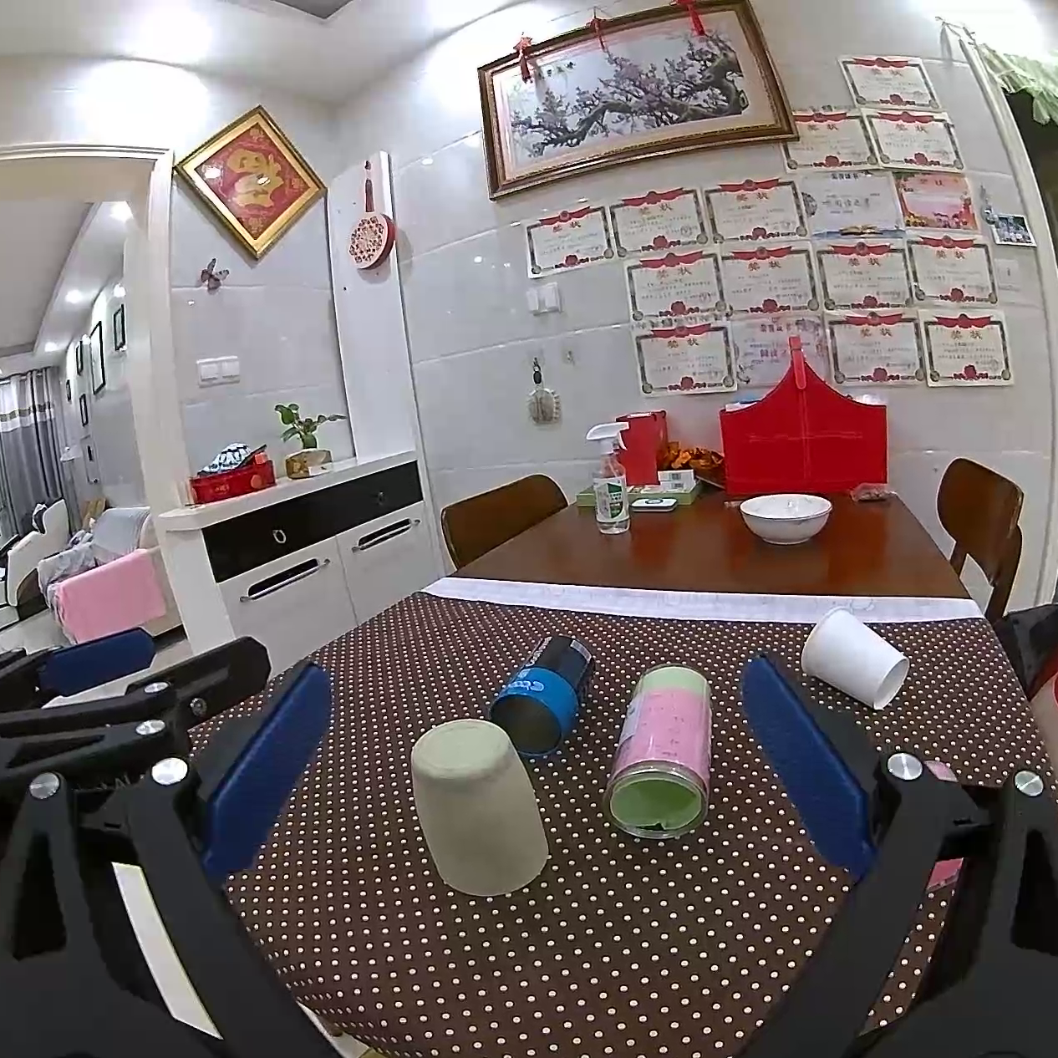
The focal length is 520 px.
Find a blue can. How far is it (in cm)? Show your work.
Location: (536, 707)
Endpoints: (519, 670), (575, 718)
Size in the image = sqrt((575 - 519)^2 + (718 - 670)^2) = 74 px
Actual size ≈ 6.2 cm
Distance = focal length * actual size / size in the image = 520 * 6.2 / 74 = 43.6 cm
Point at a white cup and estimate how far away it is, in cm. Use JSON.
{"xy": [842, 650], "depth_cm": 38.6}
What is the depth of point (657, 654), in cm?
54.5
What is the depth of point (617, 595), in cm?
71.8
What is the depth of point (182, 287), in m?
1.283
